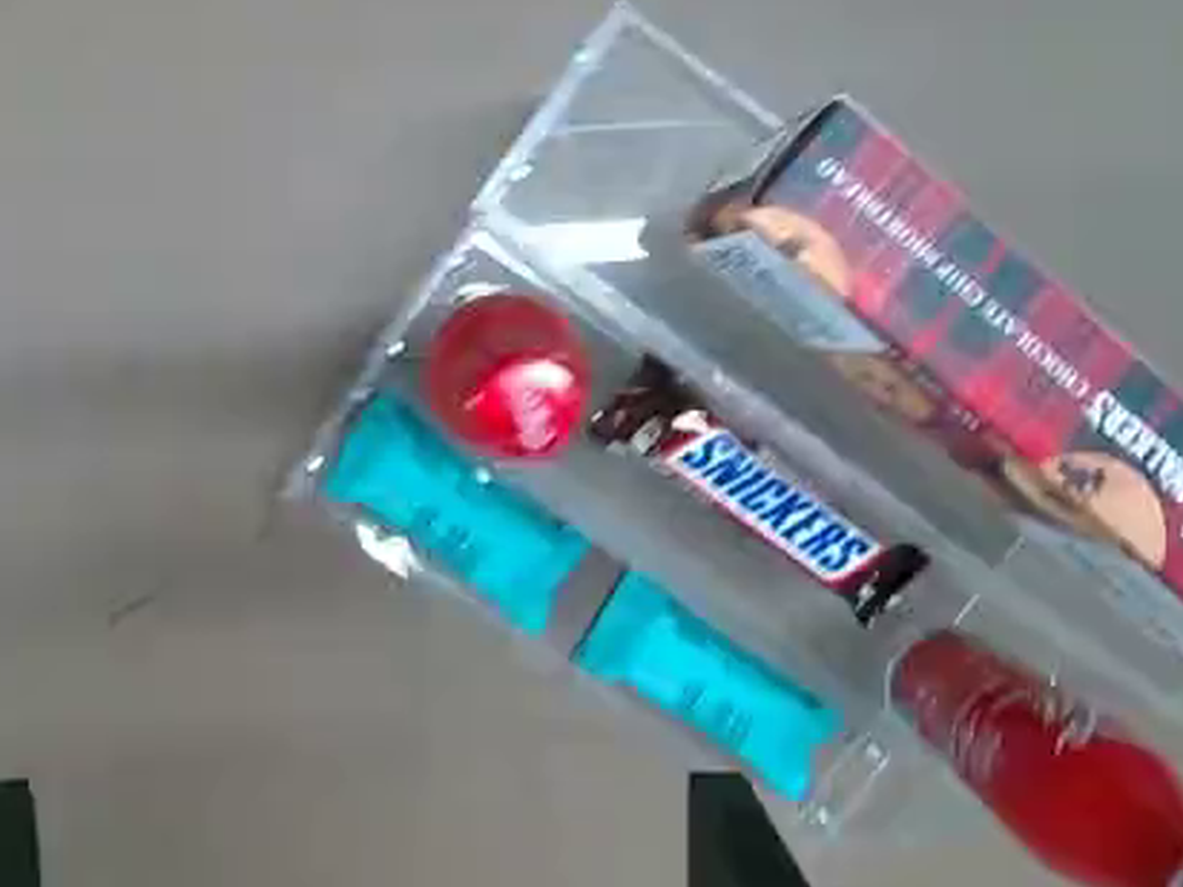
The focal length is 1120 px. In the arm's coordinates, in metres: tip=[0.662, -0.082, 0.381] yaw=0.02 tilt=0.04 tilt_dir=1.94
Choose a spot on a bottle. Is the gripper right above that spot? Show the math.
Bottle: pixel (1098, 805)
Where the gripper would land: (428, 456)
Gap right in the picture ≈ 0.206 m
Gap up in the picture ≈ -0.085 m
Picture right, in the arm's axes = (cos(yaw), sin(yaw)) = (cos(0.02), sin(0.02)) = (1.000, 0.020)
Picture up, in the arm's axes = (-sin(yaw), cos(yaw)) = (-0.020, 1.000)
Move = gap right × picture right + gap up × picture up = 0.206 × (1.000, 0.020) + (-0.085) × (-0.020, 1.000) = (0.208, -0.081) m
Goal = tip + move = (0.662, -0.082) + (0.208, -0.081) = (0.870, -0.163) m
Length of the move = √(0.208² + (-0.081)²) = 0.223 m
Lined up (within 0.02 m)? 0.223 ≥ 0.02, so no
